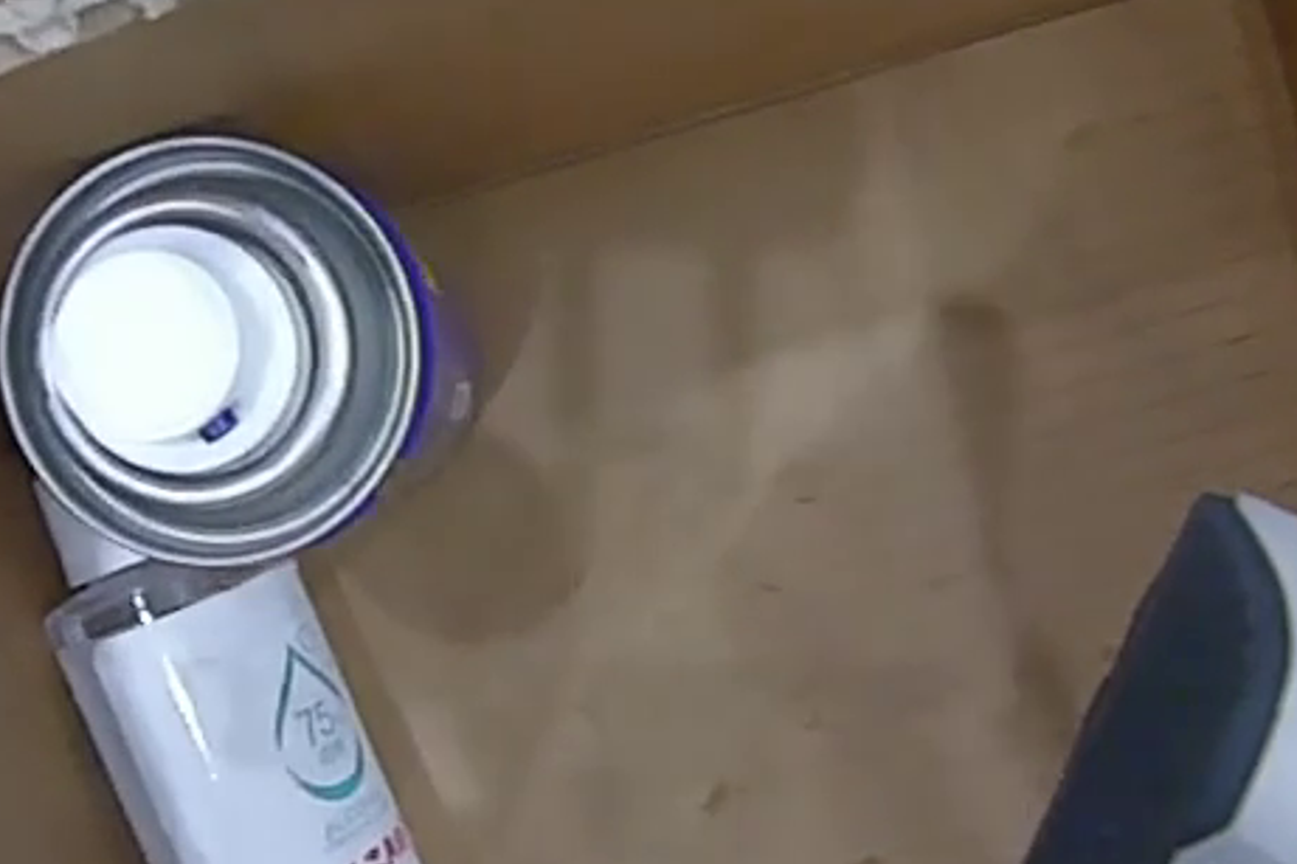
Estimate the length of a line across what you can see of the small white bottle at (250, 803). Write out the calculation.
Real size ~ 3.6 cm
Edge pixels: (141, 850), (372, 752)
Size in the image = sqrt((372 - 141)**2 + (850 - 752)**2) = 251 px
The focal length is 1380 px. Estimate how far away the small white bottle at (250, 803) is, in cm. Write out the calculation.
Distance from the camera = focal length * real size / size in the image = 1380 * 3.6 / 251 = 19.8 cm
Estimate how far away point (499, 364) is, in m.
0.233
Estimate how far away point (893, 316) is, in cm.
22.9
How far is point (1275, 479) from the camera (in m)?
0.229
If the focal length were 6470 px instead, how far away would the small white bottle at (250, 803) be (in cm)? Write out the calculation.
Distance from the camera = focal length * real size / size in the image = 6470 * 3.6 / 251 = 92.8 cm
